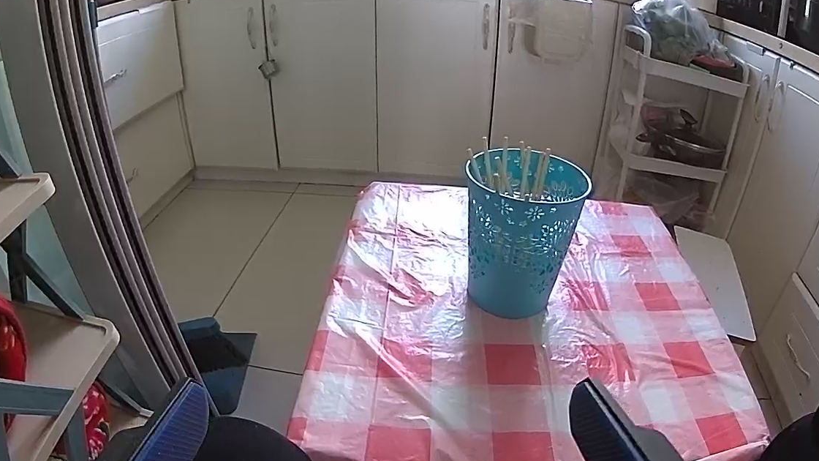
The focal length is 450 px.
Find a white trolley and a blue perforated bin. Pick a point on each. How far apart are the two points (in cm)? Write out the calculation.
White trolley: at (672, 167), depth ≈ 107.9 cm
Blue perforated bin: at (525, 236), depth ≈ 42.4 cm
Difference in the image plane ≈ 71.7 cm
Depth difference = 107.9 - 42.4 = 65.5 cm
Distance = √(difference in the image plane² + depth difference²) = √(71.7² + 65.5²) = 97.1 cm
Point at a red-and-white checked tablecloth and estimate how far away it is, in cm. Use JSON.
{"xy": [462, 387], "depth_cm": 41.9}
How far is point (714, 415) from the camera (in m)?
0.353
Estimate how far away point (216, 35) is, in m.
1.318
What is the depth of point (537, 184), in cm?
48.9
